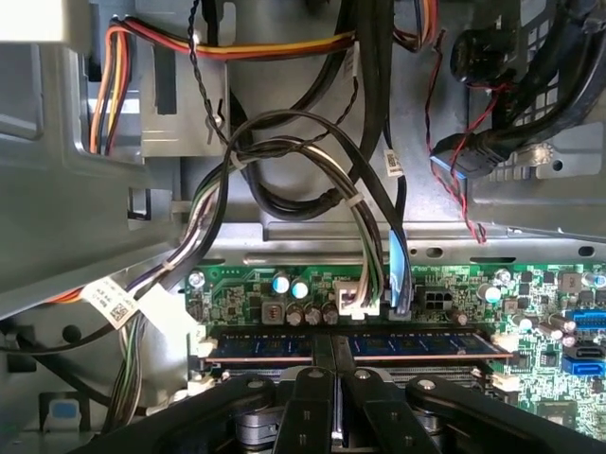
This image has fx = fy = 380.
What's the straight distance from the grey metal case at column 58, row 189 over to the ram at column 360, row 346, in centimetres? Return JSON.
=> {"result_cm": 14.1}
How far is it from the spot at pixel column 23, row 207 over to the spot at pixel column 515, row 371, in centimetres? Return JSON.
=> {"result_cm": 22.5}
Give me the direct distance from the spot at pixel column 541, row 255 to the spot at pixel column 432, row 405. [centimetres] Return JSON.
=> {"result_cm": 14.1}
